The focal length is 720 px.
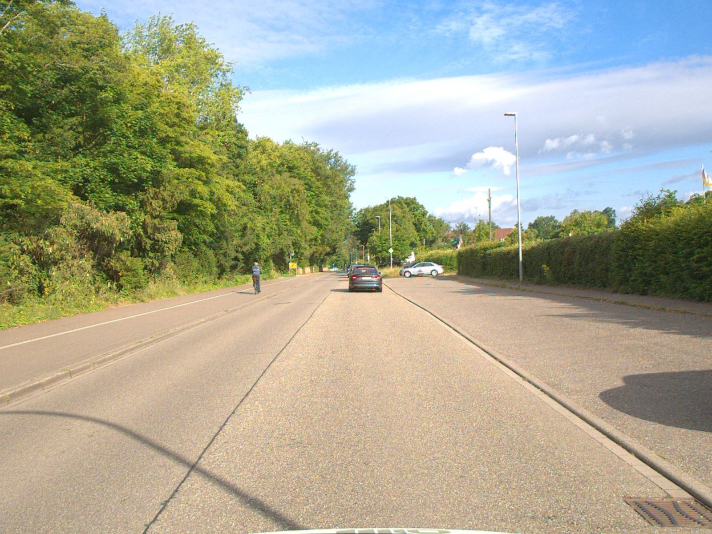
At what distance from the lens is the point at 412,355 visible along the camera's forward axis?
12084 mm

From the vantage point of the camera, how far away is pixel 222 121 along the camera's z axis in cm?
5743

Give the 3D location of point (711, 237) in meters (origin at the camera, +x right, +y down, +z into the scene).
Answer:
(9.06, -0.72, 18.34)

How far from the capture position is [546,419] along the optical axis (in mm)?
7158

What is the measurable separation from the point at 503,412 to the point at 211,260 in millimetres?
40290

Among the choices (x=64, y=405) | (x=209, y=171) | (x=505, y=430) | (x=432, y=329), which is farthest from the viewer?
(x=209, y=171)

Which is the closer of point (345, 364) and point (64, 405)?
point (64, 405)

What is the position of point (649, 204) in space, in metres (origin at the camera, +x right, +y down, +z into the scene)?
(10.01, -2.04, 24.48)

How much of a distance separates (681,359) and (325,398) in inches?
219

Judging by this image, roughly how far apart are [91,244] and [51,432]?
2301cm

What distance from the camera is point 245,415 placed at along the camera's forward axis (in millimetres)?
7183

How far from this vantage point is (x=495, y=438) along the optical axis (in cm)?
633

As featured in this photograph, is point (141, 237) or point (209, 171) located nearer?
point (141, 237)

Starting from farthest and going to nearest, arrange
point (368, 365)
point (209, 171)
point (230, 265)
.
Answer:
point (230, 265)
point (209, 171)
point (368, 365)

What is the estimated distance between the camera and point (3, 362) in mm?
11880

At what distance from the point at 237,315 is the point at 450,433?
18049 millimetres

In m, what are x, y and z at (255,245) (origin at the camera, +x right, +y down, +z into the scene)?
(-8.78, -1.81, 62.89)

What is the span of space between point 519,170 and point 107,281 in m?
20.7

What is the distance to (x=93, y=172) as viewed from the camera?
97.0ft

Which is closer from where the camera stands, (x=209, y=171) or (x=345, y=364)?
(x=345, y=364)

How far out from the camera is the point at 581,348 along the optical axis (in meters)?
12.2

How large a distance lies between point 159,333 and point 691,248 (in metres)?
14.1

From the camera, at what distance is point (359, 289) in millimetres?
38731
